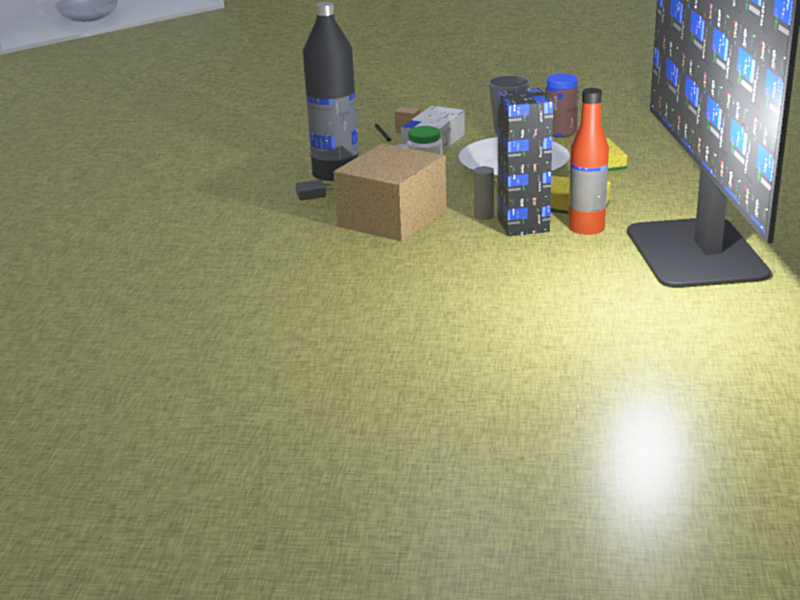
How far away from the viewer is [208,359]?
159.7 centimetres

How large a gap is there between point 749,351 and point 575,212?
43.1cm

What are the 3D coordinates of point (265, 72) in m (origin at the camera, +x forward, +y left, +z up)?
(2.753, 0.314, 0.531)

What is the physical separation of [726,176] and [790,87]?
0.240 m

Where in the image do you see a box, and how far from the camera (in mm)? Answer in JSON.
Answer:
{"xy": [524, 161], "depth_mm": 1849}

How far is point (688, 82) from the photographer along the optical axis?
1.783m

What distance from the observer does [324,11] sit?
202.7 centimetres

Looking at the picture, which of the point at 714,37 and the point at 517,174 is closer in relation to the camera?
the point at 714,37

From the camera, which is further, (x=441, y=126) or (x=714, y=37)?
(x=441, y=126)

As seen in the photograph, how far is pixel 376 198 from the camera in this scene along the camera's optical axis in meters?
1.894

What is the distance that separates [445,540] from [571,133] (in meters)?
1.231

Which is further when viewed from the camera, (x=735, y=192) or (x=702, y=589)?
(x=735, y=192)

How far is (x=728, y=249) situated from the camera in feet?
5.945

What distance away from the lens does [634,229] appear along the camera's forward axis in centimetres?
188.9

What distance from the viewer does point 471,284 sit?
5.783 ft

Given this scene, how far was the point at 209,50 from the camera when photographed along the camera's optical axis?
2.935m

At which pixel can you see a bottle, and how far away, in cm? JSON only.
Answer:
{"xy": [589, 169], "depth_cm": 184.8}

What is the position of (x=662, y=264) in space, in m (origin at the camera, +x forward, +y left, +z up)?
(1.775, -0.395, 0.053)

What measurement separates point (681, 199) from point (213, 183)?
0.835 meters
